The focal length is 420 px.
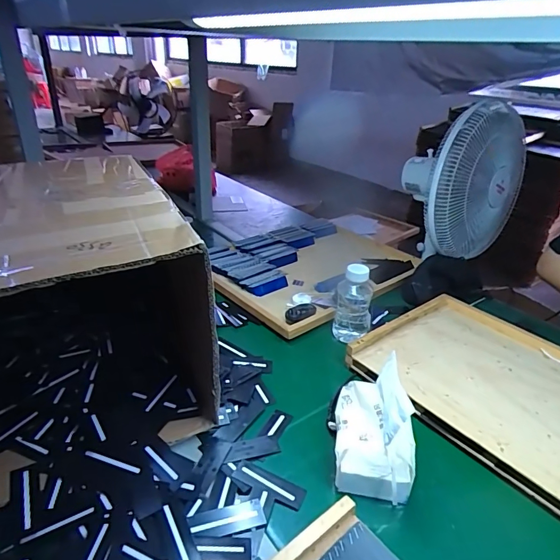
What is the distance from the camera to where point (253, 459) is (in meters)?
0.564

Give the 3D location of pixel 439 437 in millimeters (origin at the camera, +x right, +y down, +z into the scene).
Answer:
(228, 225, 604)

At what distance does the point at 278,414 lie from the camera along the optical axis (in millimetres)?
640

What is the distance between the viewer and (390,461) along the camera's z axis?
49.6cm

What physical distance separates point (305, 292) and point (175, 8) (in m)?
0.613

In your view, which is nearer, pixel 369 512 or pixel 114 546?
pixel 114 546

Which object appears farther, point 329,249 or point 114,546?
point 329,249

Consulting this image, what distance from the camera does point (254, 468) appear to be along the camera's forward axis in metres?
0.554

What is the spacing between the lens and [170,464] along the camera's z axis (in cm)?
52.7

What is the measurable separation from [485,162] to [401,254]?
29.7 centimetres

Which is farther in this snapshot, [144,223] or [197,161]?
[197,161]

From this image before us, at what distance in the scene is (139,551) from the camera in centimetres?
43.5

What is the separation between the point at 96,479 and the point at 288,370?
33.9cm

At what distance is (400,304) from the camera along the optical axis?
970 mm

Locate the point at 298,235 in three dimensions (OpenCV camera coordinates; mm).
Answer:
(52, -126, 1201)

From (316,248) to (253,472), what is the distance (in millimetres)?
739

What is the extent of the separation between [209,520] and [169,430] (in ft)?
0.442

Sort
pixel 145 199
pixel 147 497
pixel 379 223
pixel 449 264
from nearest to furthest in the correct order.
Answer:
pixel 147 497 → pixel 145 199 → pixel 449 264 → pixel 379 223

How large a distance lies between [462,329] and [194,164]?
102.9 cm

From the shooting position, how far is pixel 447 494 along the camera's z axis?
0.543 meters

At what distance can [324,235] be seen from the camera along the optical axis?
4.052 ft

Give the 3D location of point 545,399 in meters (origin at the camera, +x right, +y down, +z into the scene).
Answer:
(0.411, 0.185, 0.656)

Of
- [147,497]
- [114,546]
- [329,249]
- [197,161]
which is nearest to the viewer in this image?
[114,546]
